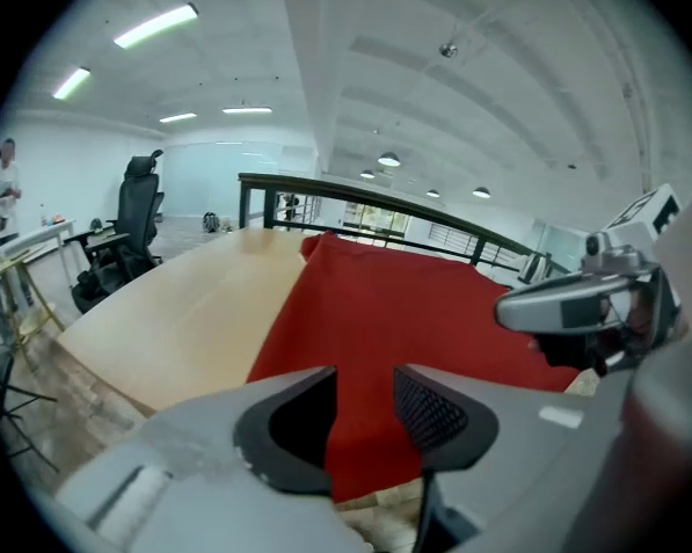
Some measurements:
[request] Give me the range from the camera to the tablecloth at pixel column 377, row 300.
[A] 21 cm
[B] 36 cm
[reply] B
[request] depth of point column 205, row 283
[A] 16 cm
[B] 30 cm
[C] 56 cm
[D] 9 cm
[reply] B
[request] What's the distance to point column 278, row 143 from the camera position?
[A] 218 cm
[B] 432 cm
[reply] B
[request] What's the range from the camera to point column 436, row 130?
[A] 345 cm
[B] 246 cm
[reply] A
[request] How far into the scene is point column 408, row 136, counting from the camera?
[A] 410 cm
[B] 248 cm
[C] 679 cm
[D] 1125 cm
[reply] A
[request] So how far is point column 436, row 130 from the tablecloth at pixel column 377, row 300?
[A] 546 cm
[B] 816 cm
[C] 1817 cm
[D] 1217 cm
[reply] A
